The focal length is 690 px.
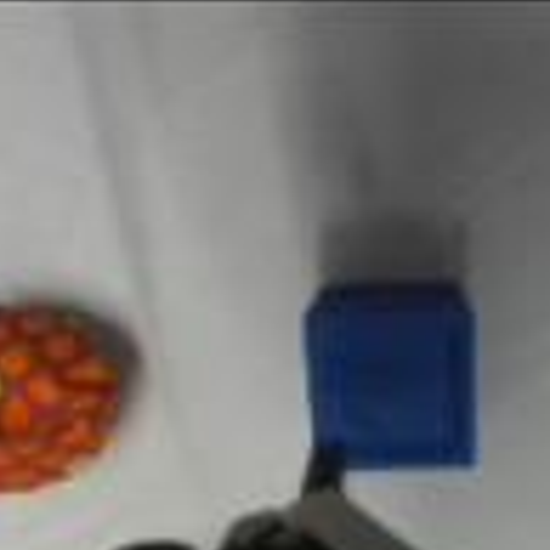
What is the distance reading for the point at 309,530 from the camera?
0.333 feet

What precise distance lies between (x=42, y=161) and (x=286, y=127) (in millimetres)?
91

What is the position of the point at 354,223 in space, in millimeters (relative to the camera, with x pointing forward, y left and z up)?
(260, -30, 19)

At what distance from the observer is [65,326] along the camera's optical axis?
10.17 inches

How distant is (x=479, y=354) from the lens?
0.844 feet

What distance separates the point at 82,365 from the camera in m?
0.25

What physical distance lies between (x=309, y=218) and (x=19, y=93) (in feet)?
0.37

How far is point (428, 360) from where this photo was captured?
0.688 feet

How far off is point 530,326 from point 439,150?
0.245ft

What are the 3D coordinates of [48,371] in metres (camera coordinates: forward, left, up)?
(0.244, 0.075, -0.033)

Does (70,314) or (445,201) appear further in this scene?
(70,314)

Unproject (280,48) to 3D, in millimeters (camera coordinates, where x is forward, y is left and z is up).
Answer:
(257, -3, 79)

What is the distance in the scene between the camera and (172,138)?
26.8cm

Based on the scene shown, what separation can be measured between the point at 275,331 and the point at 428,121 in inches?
3.83

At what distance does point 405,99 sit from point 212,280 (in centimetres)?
9.8

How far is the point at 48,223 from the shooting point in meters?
0.28

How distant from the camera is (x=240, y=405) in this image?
0.912 ft

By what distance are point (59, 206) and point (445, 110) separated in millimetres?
147

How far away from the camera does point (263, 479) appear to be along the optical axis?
281mm

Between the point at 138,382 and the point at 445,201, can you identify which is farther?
the point at 138,382
